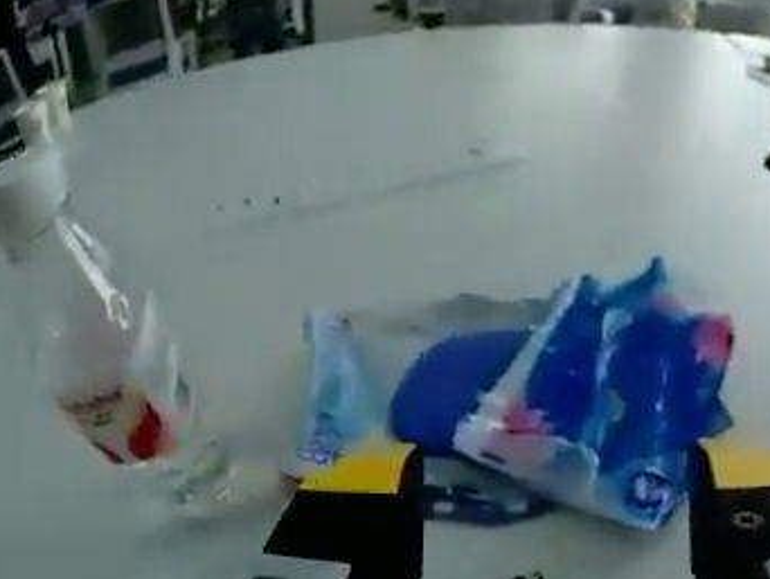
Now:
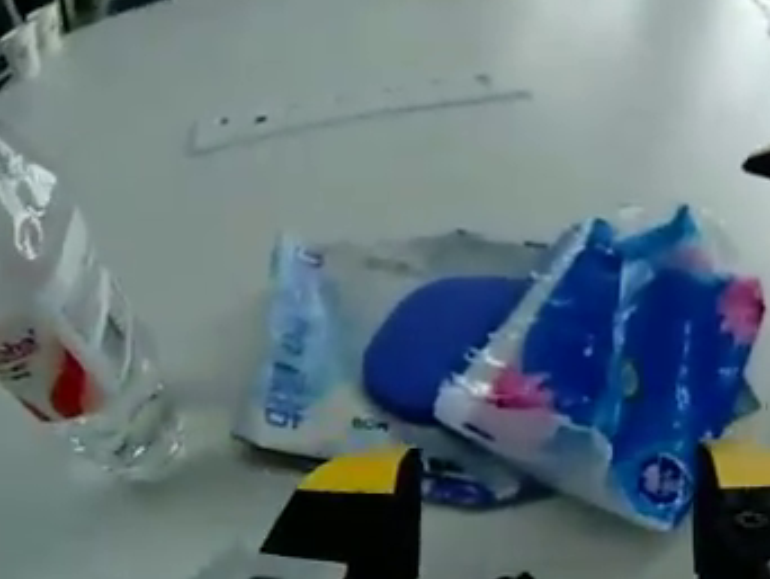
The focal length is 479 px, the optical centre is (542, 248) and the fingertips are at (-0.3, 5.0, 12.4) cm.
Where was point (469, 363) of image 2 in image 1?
[480, 404]
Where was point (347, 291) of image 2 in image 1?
[373, 350]
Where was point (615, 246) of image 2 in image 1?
[600, 297]
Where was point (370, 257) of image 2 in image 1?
[389, 322]
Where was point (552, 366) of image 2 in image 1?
[550, 401]
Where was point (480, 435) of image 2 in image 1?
[493, 461]
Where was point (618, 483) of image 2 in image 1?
[609, 492]
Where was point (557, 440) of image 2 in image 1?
[555, 460]
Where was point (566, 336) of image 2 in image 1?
[559, 375]
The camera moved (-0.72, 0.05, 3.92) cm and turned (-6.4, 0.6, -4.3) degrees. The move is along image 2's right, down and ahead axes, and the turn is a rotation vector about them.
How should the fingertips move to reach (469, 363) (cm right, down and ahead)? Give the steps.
Same point in image 1: (480, 404)
Lens distortion: too large to triangulate
Estimated depth ≈ 19.2 cm
Right of the camera = (x − centre x) × depth / focal length = (469 − 542) × 19.2 / 479 = -2.9 cm
Down from the camera = (y − centre y) × depth / focal length = (363 − 248) × 19.2 / 479 = 4.6 cm
From the fingertips = (right, down, depth) − fingertips = (-2.9, 4.6, 19.2) − (-0.3, 5.0, 12.4) = (-2.6, -0.4, 6.8) cm
Would the fingertips close on that exact spot? no
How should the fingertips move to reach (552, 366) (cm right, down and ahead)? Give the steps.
Same point in image 1: (550, 401)
Lens distortion: too large to triangulate
Estimated depth ≈ 19.3 cm
Right of the camera = (x − centre x) × depth / focal length = (552 − 542) × 19.3 / 479 = 0.4 cm
Down from the camera = (y − centre y) × depth / focal length = (366 − 248) × 19.3 / 479 = 4.8 cm
From the fingertips = (right, down, depth) − fingertips = (0.4, 4.8, 19.3) − (-0.3, 5.0, 12.4) = (0.7, -0.2, 6.9) cm
Would the fingertips close on that exact spot? no
